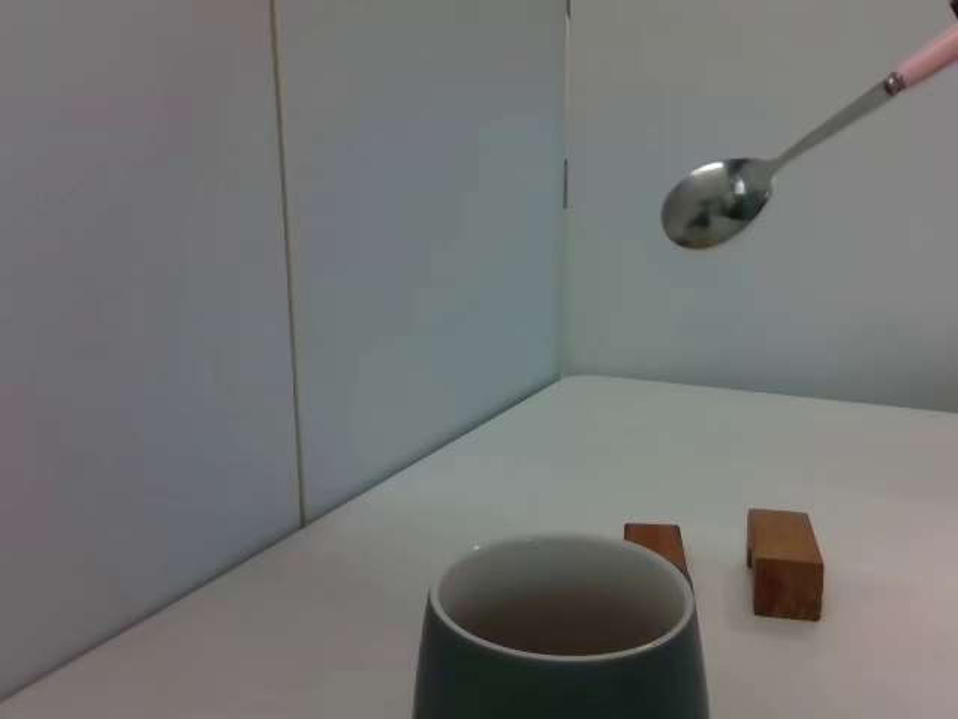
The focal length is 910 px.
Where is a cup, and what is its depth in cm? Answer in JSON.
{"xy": [550, 625], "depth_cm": 30.1}
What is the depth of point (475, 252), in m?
0.70
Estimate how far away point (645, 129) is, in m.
0.81
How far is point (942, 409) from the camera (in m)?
0.76
